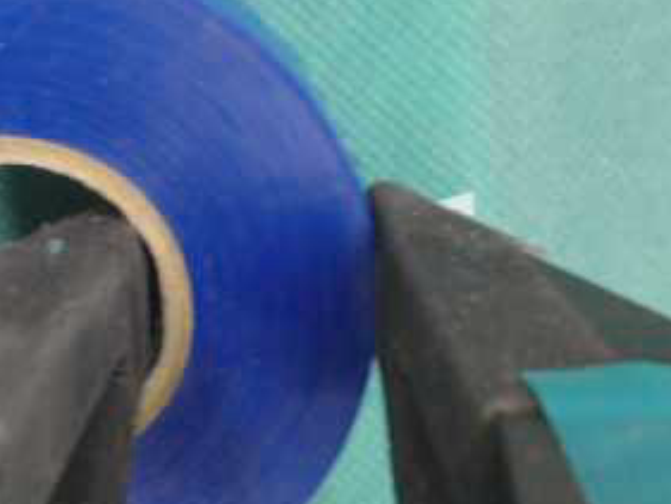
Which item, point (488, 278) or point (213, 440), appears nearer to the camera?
point (488, 278)

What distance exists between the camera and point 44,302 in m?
0.111

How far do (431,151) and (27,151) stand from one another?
0.164ft

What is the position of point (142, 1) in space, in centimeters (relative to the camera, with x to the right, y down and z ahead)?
(-1.8, -2.4, 14.2)

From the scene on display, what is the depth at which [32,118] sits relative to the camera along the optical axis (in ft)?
0.478

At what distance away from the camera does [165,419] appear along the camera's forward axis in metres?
0.157

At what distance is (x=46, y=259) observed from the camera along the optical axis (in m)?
0.123

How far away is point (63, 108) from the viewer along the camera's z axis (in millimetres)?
145

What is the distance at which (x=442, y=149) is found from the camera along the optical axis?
0.575 feet

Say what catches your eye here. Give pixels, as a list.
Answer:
- tape (10, 225)

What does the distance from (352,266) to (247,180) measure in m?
0.014

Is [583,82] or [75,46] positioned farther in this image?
[583,82]

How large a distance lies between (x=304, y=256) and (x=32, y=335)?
54 mm

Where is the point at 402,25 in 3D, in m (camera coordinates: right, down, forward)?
(0.008, -0.025, 0.170)

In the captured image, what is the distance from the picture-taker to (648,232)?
184 mm

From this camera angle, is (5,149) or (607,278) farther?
(607,278)

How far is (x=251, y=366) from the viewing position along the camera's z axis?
0.156 meters
